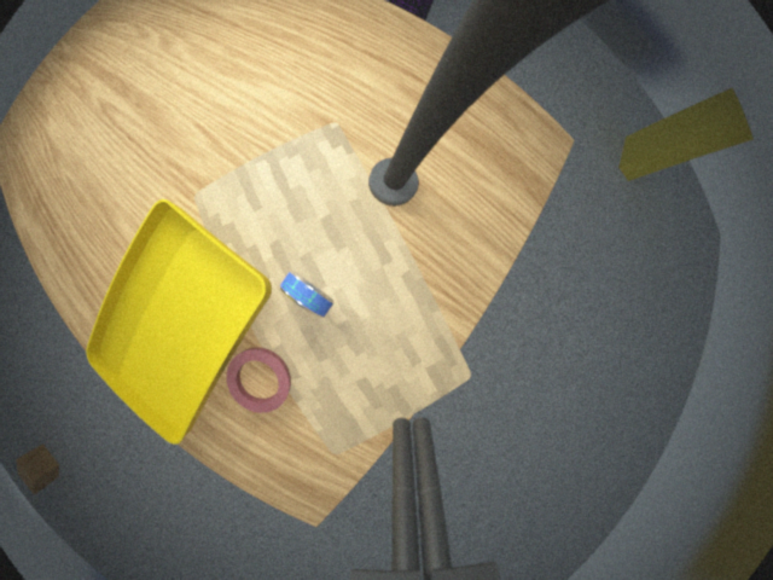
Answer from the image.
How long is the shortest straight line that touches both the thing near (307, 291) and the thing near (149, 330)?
2 centimeters
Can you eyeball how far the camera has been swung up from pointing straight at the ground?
10 degrees
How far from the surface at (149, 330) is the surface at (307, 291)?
35 centimeters
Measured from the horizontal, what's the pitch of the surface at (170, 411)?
0 degrees
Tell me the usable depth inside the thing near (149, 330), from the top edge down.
4 centimeters
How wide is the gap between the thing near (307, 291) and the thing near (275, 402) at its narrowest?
10 centimeters
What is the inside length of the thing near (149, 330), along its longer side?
36 centimeters
